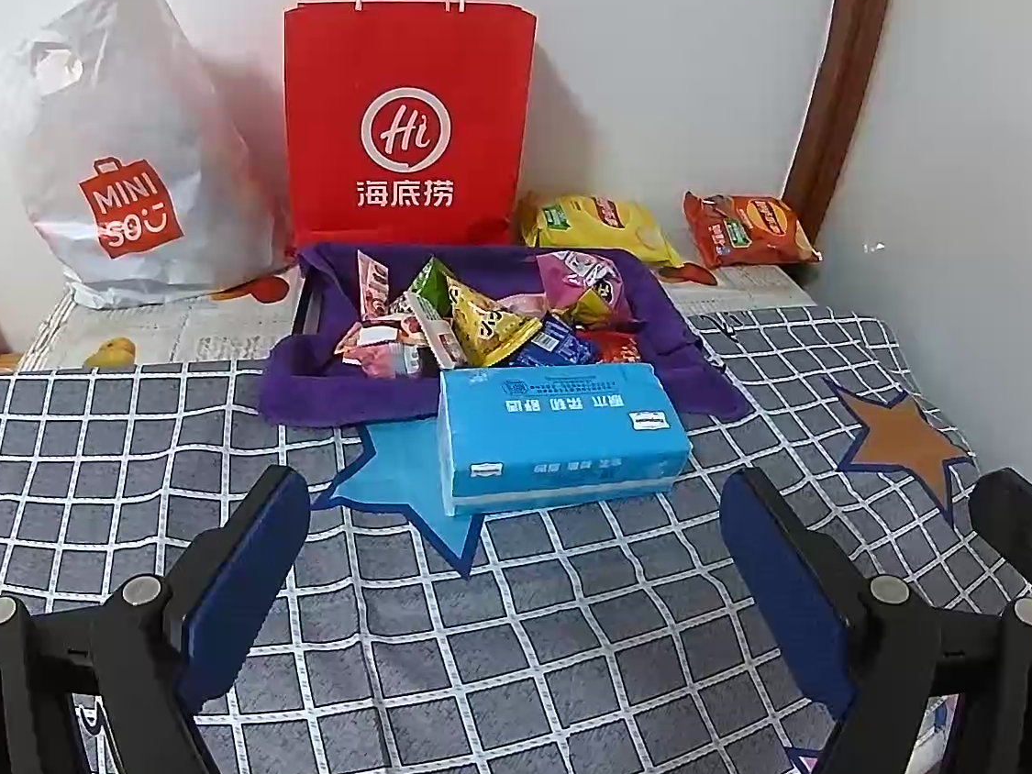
The estimated length of the blue tissue pack is 0.157 m.
From the image, the width of the blue tissue pack is estimated at 0.092 m.
The purple towel lies at roughly 0.378 m from the camera.
The camera is separated from the white Miniso bag at 139,188 by 0.415 m.
